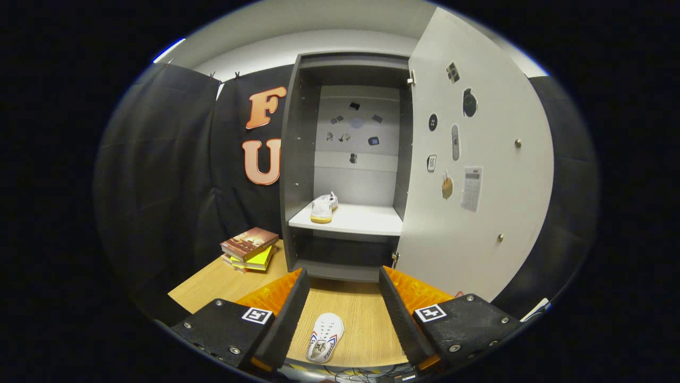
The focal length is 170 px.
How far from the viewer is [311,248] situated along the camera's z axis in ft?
0.828

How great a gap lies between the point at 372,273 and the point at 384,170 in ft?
0.556

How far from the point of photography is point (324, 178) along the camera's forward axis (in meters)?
0.269

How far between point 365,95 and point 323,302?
13.89 inches

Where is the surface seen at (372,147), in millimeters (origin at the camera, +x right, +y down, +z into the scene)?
(42, -88, 249)

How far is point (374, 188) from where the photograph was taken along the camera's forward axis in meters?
0.267

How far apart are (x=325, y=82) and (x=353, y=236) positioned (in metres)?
0.296

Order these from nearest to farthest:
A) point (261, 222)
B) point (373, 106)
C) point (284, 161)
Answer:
point (284, 161) → point (373, 106) → point (261, 222)

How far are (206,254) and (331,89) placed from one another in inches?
22.59

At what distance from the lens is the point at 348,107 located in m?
0.236

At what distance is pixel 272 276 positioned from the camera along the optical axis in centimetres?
23.3

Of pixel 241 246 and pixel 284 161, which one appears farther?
pixel 241 246

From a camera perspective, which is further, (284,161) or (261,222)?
(261,222)

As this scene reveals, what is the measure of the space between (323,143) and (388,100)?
0.429ft

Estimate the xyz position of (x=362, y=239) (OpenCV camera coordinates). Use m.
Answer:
(0.029, 0.080, 0.287)

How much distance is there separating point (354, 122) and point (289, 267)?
0.250m

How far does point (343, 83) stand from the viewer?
0.709ft

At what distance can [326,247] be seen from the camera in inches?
10.12

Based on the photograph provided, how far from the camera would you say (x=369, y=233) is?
17.4cm

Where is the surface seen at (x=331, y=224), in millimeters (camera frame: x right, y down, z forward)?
(-14, 31, 177)

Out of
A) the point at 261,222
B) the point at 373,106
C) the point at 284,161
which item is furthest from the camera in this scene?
the point at 261,222

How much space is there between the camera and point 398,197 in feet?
0.772
